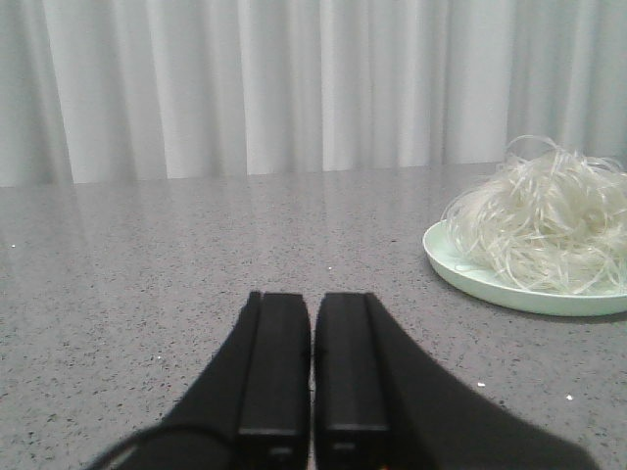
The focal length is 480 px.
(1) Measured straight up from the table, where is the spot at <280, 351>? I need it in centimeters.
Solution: 12 cm
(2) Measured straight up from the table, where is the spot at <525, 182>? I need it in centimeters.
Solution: 8 cm
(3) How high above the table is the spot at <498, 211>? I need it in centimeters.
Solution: 6 cm
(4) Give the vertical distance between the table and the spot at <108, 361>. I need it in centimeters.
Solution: 0 cm
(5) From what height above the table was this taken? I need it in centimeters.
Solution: 17 cm
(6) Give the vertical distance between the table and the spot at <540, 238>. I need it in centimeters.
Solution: 4 cm
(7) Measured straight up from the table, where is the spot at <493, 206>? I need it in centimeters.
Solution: 6 cm
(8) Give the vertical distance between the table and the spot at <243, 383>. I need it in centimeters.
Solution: 12 cm
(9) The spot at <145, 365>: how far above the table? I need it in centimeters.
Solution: 0 cm
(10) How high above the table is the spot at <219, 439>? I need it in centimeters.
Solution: 13 cm
